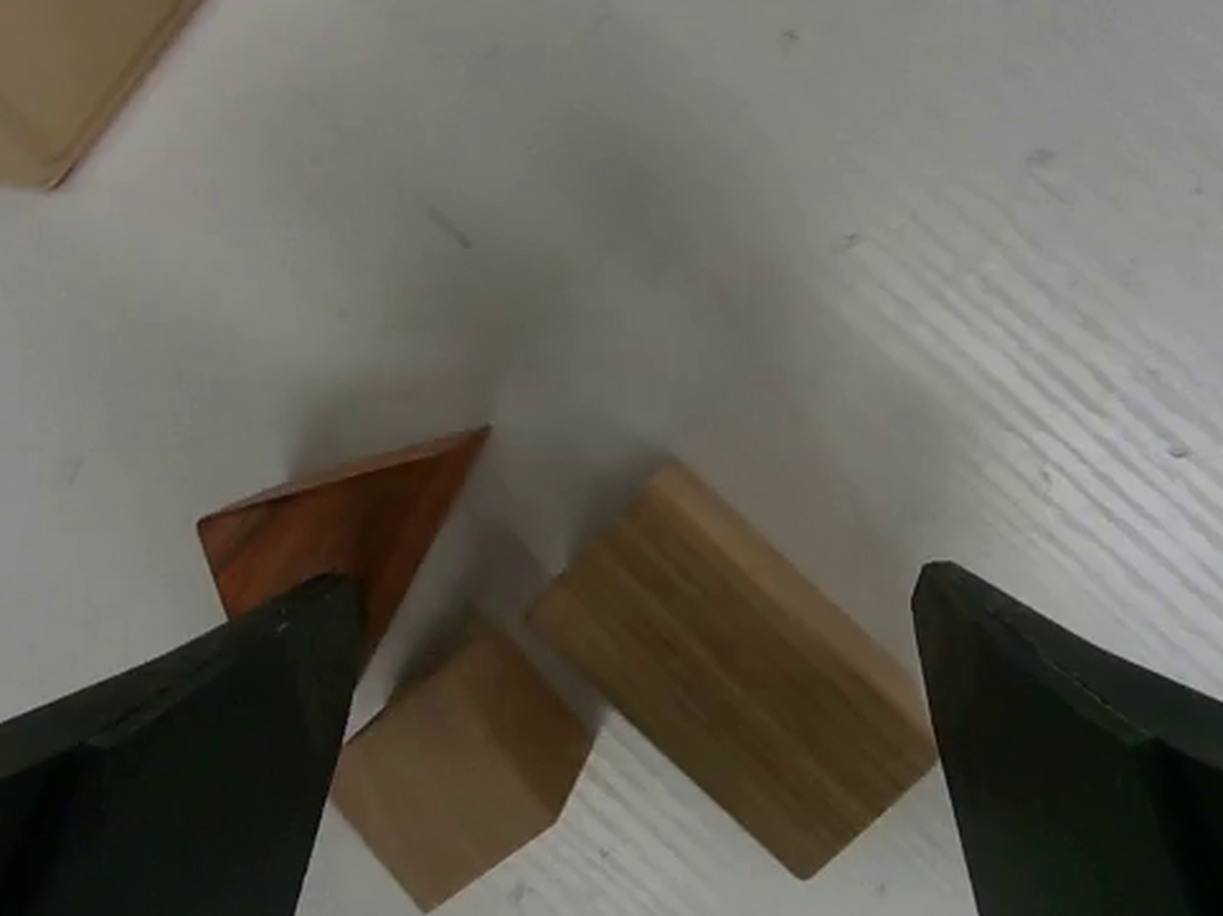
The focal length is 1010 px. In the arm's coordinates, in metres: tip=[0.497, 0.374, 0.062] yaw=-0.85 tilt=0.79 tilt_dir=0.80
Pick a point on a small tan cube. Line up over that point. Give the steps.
Small tan cube: pixel (460, 770)
Where the gripper would land: (642, 578)
Offset right in the picture ≈ -0.029 m
Offset up in the picture ≈ -0.029 m
Picture right, in the arm's axes = (cos(yaw), sin(yaw)) = (cos(-0.85), sin(-0.85)) = (0.660, -0.751)
Picture up, in the arm's axes = (-sin(yaw), cos(yaw)) = (0.751, 0.660)
Move = offset right × picture right + offset up × picture up = -0.029 × (0.660, -0.751) + (-0.029) × (0.751, 0.660) = (-0.041, 0.003) m
Goal = tip + move = (0.497, 0.374) + (-0.041, 0.003) = (0.456, 0.377) m
Length of the move = √((-0.041)² + 0.003²) = 0.041 m
Already lined up (within 0.02 m)? 0.041 ≥ 0.02, so no
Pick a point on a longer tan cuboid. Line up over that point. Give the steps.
Longer tan cuboid: pixel (732, 666)
Where the gripper would land: (642, 578)
Offset right in the picture ≈ 0.014 m
Offset up in the picture ≈ -0.013 m
Picture right, in the arm's axes = (cos(yaw), sin(yaw)) = (cos(-0.85), sin(-0.85)) = (0.660, -0.751)
Picture up, in the arm's axes = (-sin(yaw), cos(yaw)) = (0.751, 0.660)
Move = offset right × picture right + offset up × picture up = 0.014 × (0.660, -0.751) + (-0.013) × (0.751, 0.660) = (-0.001, -0.019) m
Goal = tip + move = (0.497, 0.374) + (-0.001, -0.019) = (0.496, 0.355) m
Length of the move = √((-0.001)² + (-0.019)²) = 0.019 m
Already lined up (within 0.02 m)? 0.019 < 0.02, so yes
